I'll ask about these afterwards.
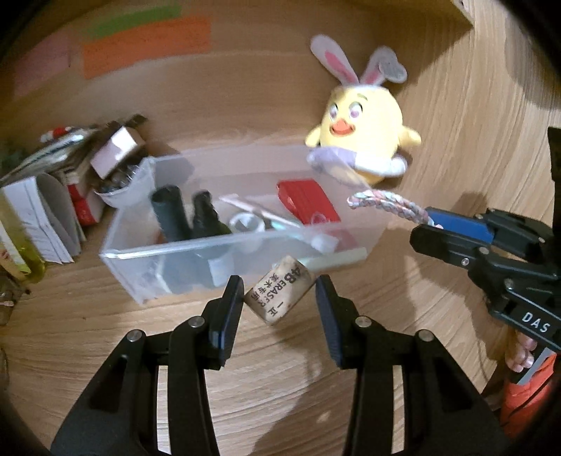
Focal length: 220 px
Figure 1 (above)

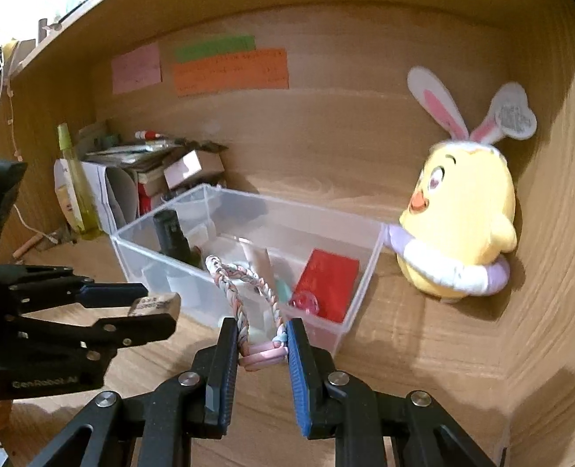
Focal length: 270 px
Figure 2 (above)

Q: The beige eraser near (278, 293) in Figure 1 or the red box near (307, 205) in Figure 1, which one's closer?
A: the beige eraser
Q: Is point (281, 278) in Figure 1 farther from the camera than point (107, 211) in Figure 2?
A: no
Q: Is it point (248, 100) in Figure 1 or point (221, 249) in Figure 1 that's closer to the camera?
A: point (221, 249) in Figure 1
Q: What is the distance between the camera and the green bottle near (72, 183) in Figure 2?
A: 34.2 cm
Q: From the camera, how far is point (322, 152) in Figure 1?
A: 29.6 cm
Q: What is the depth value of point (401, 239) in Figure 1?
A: 27.1 cm
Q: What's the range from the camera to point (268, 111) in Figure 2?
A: 37.9 cm
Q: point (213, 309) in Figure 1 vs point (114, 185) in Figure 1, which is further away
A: point (114, 185) in Figure 1
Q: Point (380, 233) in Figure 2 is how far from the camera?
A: 26.3 cm
